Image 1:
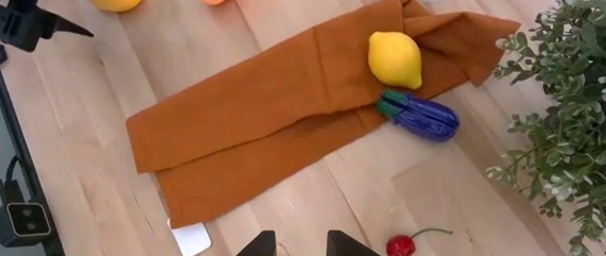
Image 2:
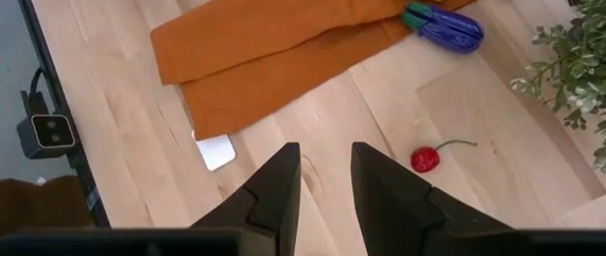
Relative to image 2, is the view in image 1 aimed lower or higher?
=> higher
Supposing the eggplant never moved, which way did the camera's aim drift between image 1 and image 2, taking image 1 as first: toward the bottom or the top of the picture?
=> the bottom
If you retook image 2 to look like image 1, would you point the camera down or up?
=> up
